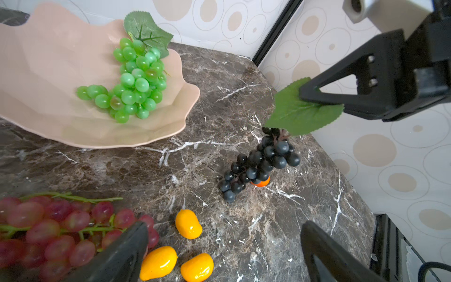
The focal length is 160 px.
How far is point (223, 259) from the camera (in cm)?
21.9
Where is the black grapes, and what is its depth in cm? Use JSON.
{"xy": [258, 165], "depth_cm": 24.0}
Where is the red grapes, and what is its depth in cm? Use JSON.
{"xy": [56, 229], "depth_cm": 13.3}
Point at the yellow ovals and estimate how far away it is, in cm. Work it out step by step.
Pixel: (188, 224)
Edge pixels: (177, 229), (197, 219)
Size in the image = √((197 − 177)² + (229 − 219)²) = 22 px
Physical size ≈ 2.8 cm
Depth = focal length × physical size / size in the image = 160 × 2.8 / 22 = 20.4 cm
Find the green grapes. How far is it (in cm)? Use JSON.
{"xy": [131, 83], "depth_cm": 22.3}
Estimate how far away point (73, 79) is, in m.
0.24
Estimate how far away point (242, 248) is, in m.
0.24
